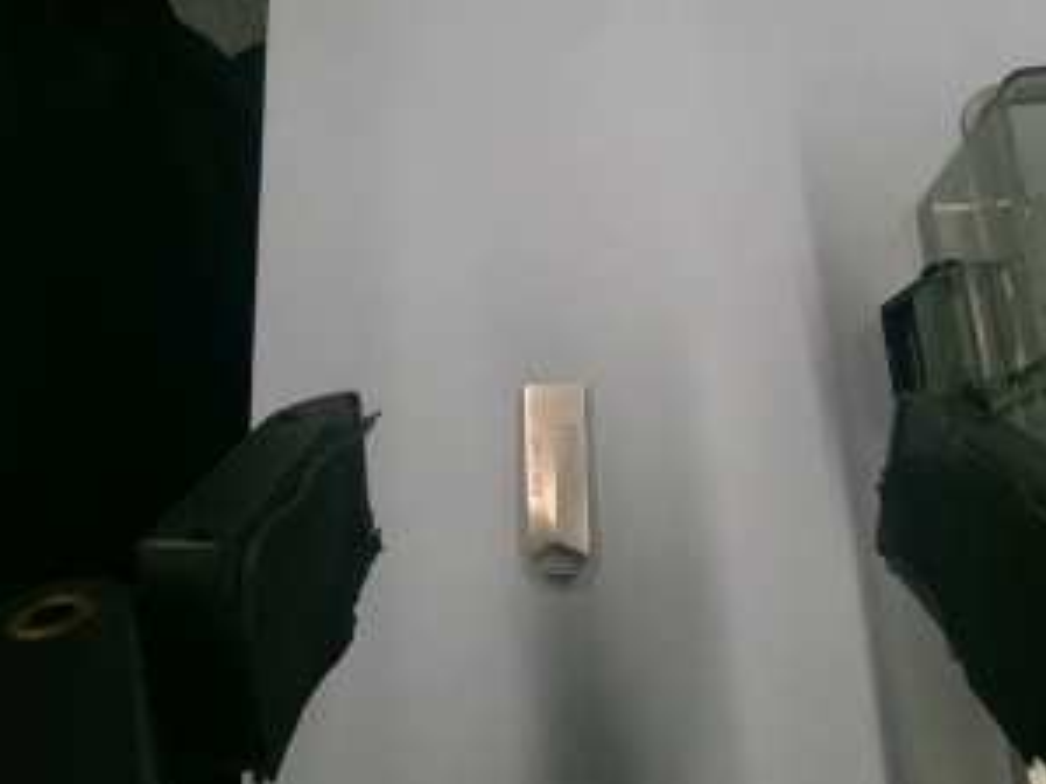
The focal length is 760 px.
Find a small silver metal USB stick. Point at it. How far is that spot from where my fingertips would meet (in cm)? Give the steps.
Where the fingertips would meet: at (622, 432), depth: about 11.2 cm
Small silver metal USB stick: at (557, 481), depth: about 15.0 cm
Forward = object depth - fingertip depth = 15.0 - 11.2 = 3.8 cm
Right of the fingertips: about -1.0 cm
Down from the fingertips: about 1.2 cm
Distance = sqrt(forward^2 + right^2 + down^2) = sqrt(3.8^2 + (-1.0)^2 + 1.2^2) = 4.1 cm
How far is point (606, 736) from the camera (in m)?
0.142
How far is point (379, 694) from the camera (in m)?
0.147
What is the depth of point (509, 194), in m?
0.168
